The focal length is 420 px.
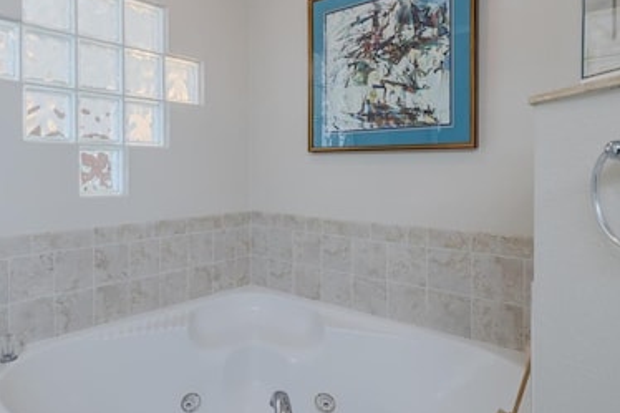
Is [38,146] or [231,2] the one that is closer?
[38,146]

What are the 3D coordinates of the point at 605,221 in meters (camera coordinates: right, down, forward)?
(0.48, 0.02, 0.83)

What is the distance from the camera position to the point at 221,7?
212 centimetres

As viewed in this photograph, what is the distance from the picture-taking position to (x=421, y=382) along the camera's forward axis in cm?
180

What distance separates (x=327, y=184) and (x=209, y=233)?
2.13 ft

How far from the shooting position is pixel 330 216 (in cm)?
212

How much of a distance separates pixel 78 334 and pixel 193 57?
138cm

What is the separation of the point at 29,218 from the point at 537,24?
1.98 m

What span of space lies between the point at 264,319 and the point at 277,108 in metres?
1.09

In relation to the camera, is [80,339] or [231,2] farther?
[231,2]

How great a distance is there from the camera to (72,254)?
1547 mm

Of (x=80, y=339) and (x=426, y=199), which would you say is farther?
(x=426, y=199)

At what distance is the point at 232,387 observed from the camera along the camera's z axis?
192cm

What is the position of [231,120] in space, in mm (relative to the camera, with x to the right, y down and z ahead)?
(-451, -477, 2236)

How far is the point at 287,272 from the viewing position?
2.24m

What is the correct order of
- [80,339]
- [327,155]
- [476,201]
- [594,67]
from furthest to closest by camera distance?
[327,155], [476,201], [80,339], [594,67]

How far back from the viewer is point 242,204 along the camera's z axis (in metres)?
2.35

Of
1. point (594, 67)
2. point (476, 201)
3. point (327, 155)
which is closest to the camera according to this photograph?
point (594, 67)

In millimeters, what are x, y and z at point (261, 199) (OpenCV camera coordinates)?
(-298, -43, 2337)

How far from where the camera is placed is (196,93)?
6.75 feet

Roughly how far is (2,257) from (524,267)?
1.88 m

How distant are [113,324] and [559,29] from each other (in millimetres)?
1998

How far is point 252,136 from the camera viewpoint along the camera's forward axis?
2.34m
